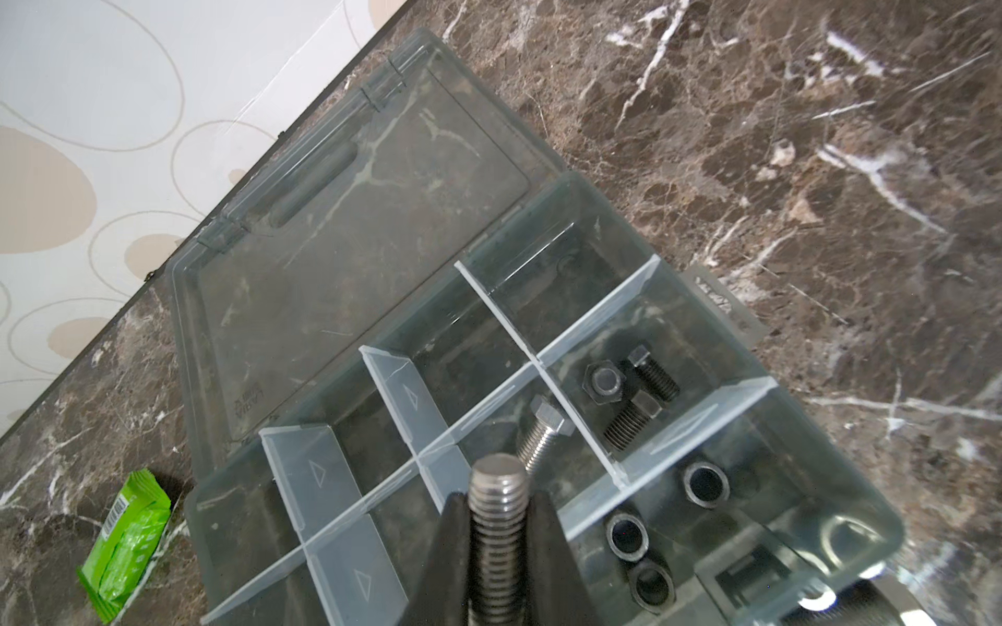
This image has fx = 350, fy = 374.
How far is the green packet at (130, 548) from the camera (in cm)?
24.8
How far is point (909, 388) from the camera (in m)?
0.172
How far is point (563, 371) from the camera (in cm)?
21.2
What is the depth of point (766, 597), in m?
0.135
